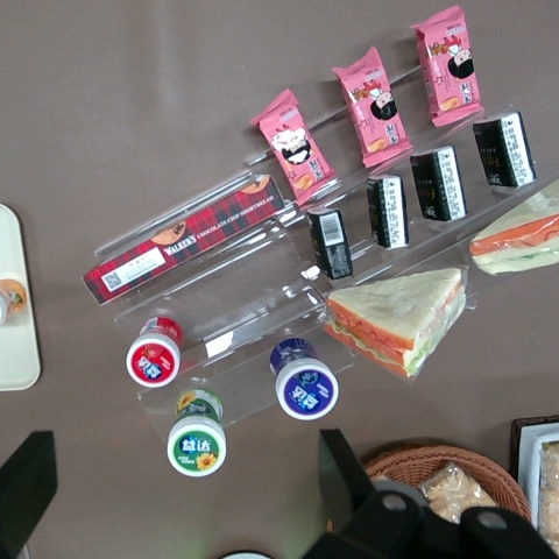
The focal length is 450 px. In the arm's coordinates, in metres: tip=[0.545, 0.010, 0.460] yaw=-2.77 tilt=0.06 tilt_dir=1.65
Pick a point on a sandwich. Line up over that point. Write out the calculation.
Sandwich: at (394, 319)
Where the gripper would land: (219, 257)
Error right in the image ≈ 0.155 m
Error up in the image ≈ -0.028 m
Image right, in the arm's axes = (cos(yaw), sin(yaw)) = (cos(-2.77), sin(-2.77)) = (-0.932, -0.363)
Image up, in the arm's axes = (-sin(yaw), cos(yaw)) = (0.363, -0.932)
Move = error right · image right + error up · image up = 0.155 · (-0.932, -0.363) + (-0.028) · (0.363, -0.932) = (-0.155, -0.030) m
Goal = tip + move = (0.545, 0.010) + (-0.155, -0.030) = (0.390, -0.020) m
Length of the move = √((-0.155)² + (-0.030)²) = 0.158 m
Lined up before the move (within 0.02 m)? 0.158 ≥ 0.02, so no
